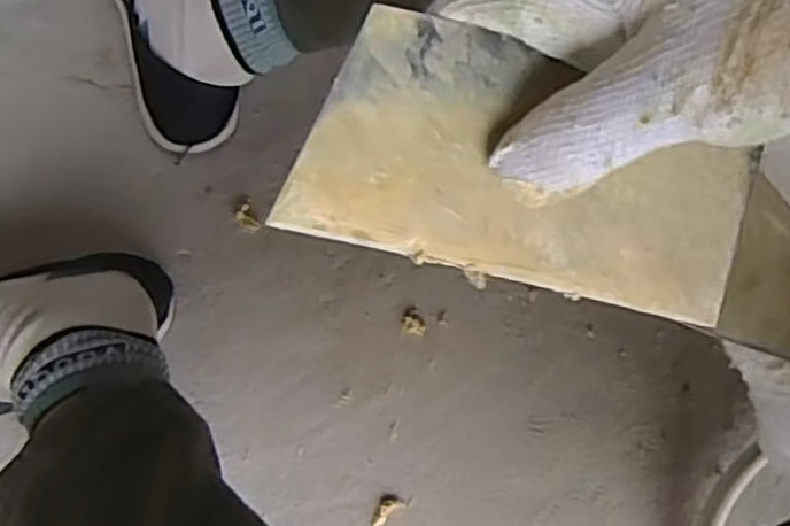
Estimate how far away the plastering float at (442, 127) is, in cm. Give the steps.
Opposite edges: (316, 114), (743, 214)
True size ≈ 13.5 cm
Size in pixels = √((743 − 316)² + (214 − 114)²) = 439 px
Focal length ≈ 810 px
Depth = focal length × true size ÷ size in pixels = 810 × 13.5 ÷ 439 = 24.9 cm
